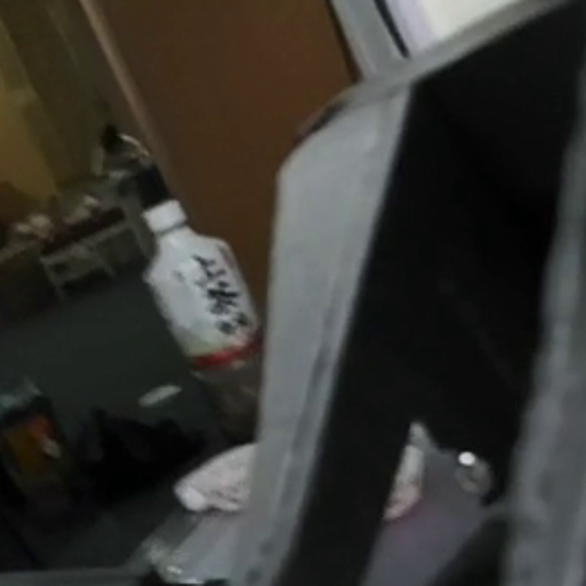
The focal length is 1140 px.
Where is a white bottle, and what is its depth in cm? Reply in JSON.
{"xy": [194, 279], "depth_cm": 91.2}
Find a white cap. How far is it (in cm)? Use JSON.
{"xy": [165, 217], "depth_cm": 90.8}
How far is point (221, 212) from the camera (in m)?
1.553
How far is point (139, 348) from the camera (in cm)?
410.1
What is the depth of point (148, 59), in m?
1.452
